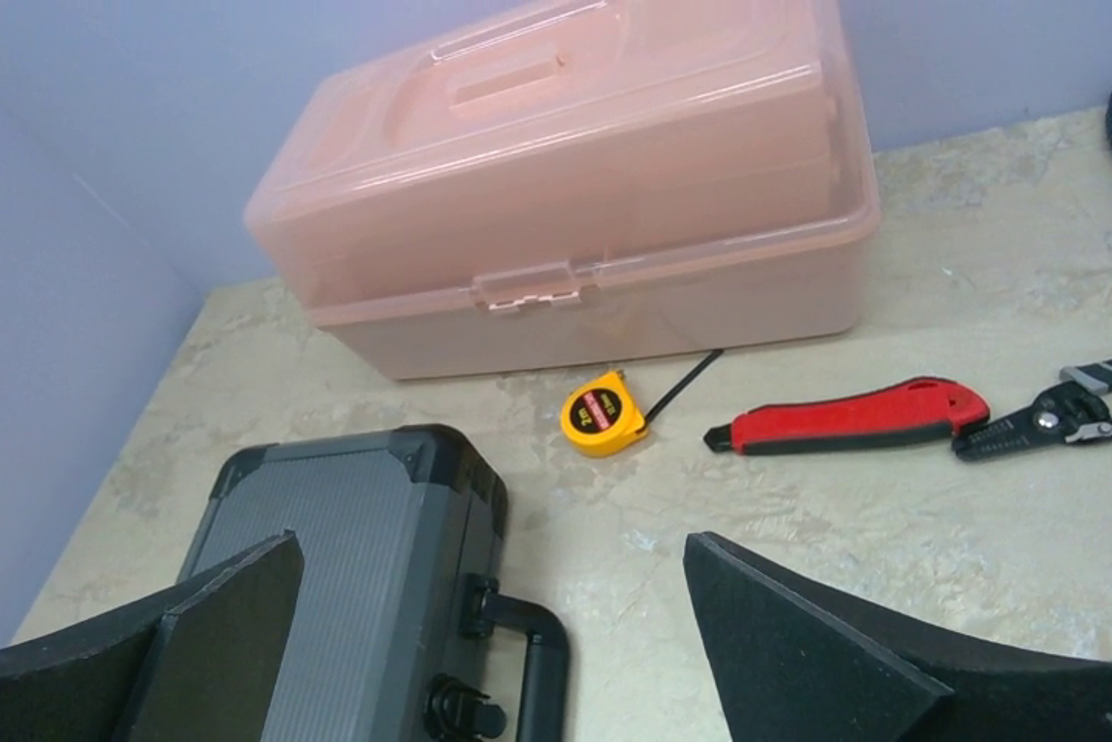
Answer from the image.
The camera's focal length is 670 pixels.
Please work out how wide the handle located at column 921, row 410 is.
1.3 inches
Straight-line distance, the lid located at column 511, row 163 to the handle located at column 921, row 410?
11.2 inches
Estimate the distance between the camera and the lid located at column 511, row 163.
15.7 inches
